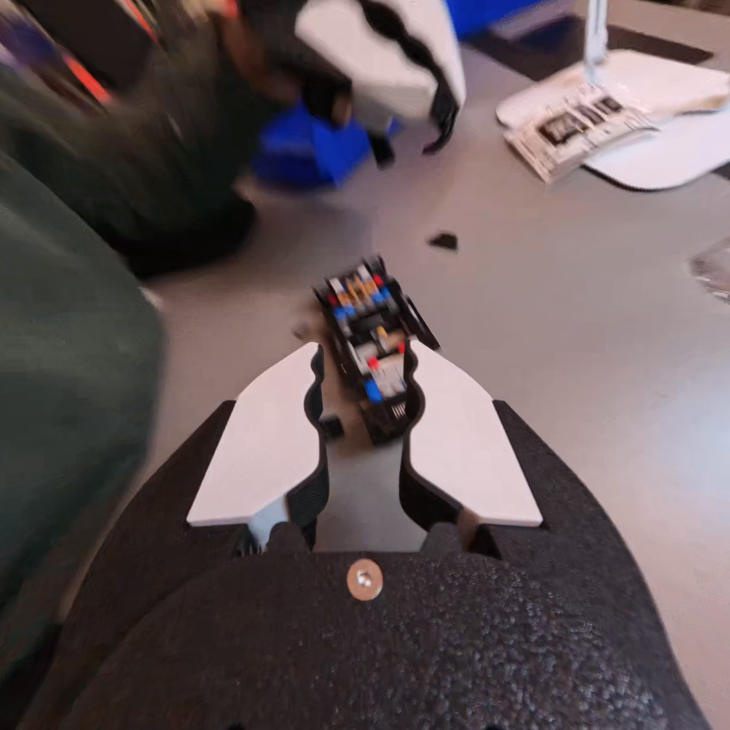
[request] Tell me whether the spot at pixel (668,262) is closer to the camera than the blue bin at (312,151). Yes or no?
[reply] yes
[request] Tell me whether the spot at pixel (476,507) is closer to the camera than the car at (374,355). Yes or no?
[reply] yes
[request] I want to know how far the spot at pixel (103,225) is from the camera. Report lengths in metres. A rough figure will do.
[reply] I'd say 0.33 m.
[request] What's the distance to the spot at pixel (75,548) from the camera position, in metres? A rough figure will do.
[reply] Maybe 0.21 m.
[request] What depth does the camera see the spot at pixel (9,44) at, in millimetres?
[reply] Looks like 2026 mm.
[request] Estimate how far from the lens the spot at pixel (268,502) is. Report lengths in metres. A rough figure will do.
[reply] Roughly 0.06 m.
